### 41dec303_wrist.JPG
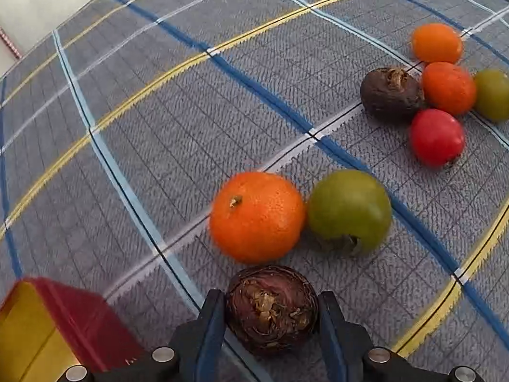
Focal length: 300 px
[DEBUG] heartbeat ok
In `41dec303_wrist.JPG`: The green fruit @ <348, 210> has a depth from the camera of 110 millimetres.
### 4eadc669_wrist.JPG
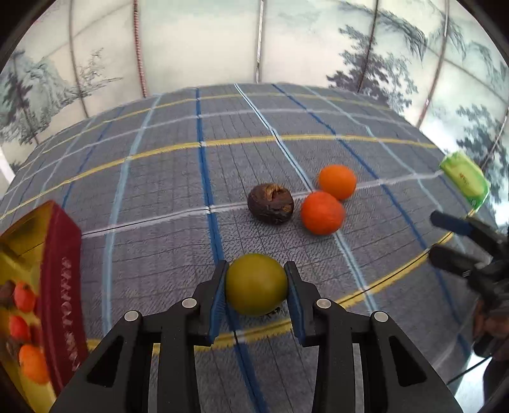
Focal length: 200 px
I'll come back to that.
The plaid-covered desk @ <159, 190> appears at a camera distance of 183 millimetres.
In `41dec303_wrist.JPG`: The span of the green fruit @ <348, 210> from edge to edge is 36 millimetres.
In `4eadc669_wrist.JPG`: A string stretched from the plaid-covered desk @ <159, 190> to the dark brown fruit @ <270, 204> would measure 116 millimetres.
